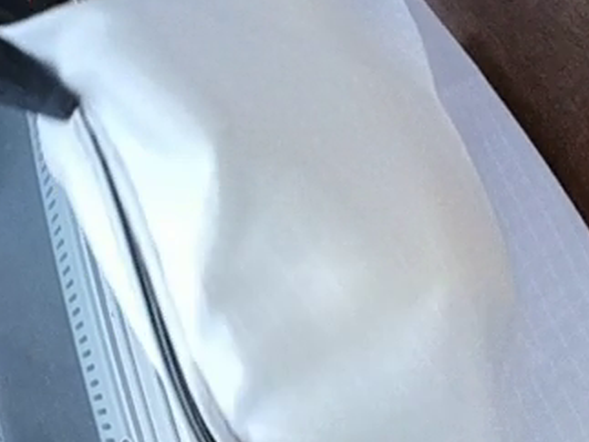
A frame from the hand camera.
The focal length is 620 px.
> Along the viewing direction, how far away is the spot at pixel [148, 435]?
378 mm.
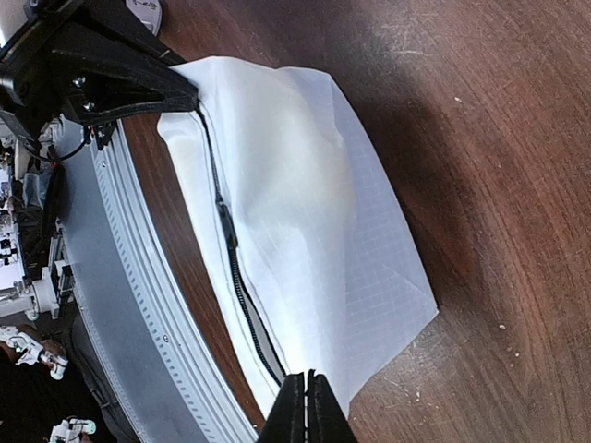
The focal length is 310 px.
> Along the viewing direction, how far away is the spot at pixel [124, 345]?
477 mm.
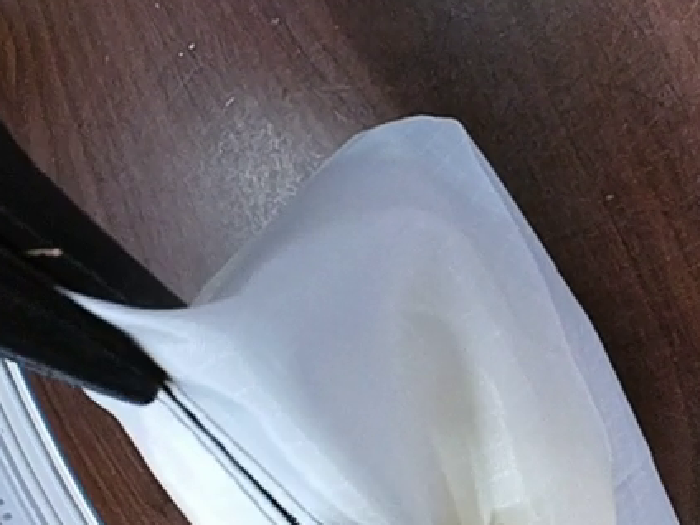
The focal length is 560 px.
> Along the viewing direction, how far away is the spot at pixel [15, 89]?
251 mm.
